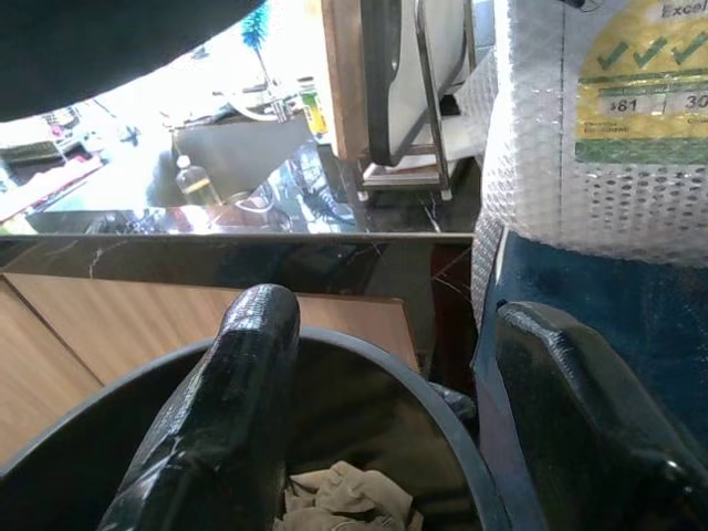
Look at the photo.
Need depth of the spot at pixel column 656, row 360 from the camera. About 11.7 in from the camera.
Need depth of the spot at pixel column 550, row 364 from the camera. About 2.9 in from the camera.
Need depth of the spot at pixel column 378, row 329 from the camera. About 23.1 in from the camera.
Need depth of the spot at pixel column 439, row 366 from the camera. About 23.1 in from the camera.
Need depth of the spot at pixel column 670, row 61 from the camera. About 7.3 in from the camera.
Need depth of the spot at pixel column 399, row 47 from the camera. About 15.1 in from the camera.
